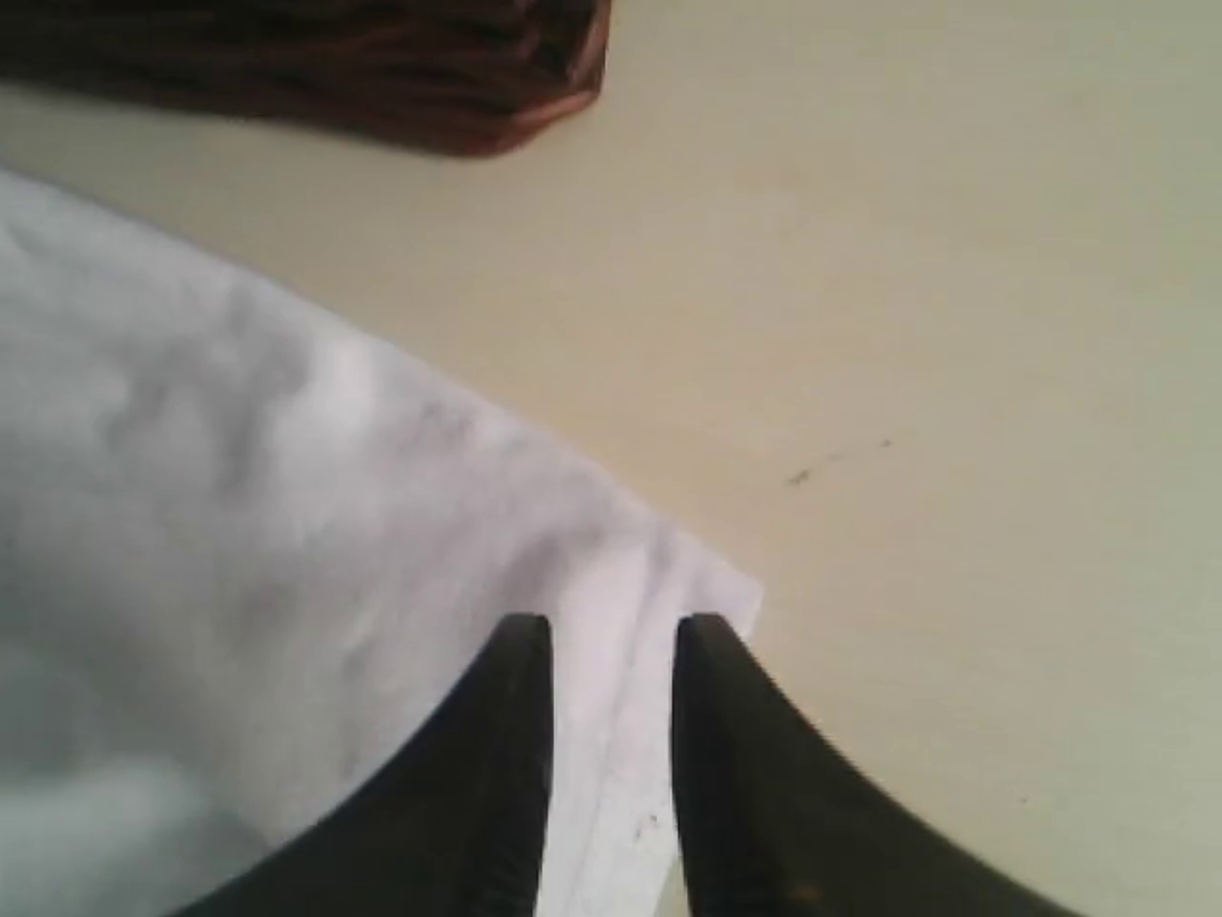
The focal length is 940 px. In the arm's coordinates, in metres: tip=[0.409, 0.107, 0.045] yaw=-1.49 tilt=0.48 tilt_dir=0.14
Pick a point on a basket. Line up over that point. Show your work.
Basket: pixel (464, 77)
Spot straight below the gripper: (608, 631)
Offset right in the image ≈ -0.028 m
Offset up in the image ≈ 0.103 m
Image right, in the arm's axes = (cos(yaw), sin(yaw)) = (cos(-1.49), sin(-1.49)) = (0.081, -0.997)
Image up, in the arm's axes = (-sin(yaw), cos(yaw)) = (0.997, 0.081)
Move = offset right × image right + offset up × image up = -0.028 × (0.081, -0.997) + 0.103 × (0.997, 0.081) = (0.100, 0.036) m
Goal = tip + move = (0.409, 0.107) + (0.100, 0.036) = (0.509, 0.143) m
Length of the move = √(0.100² + 0.036²) = 0.106 m
Lined up before moving (within 0.02 m)? 0.106 ≥ 0.02, so no
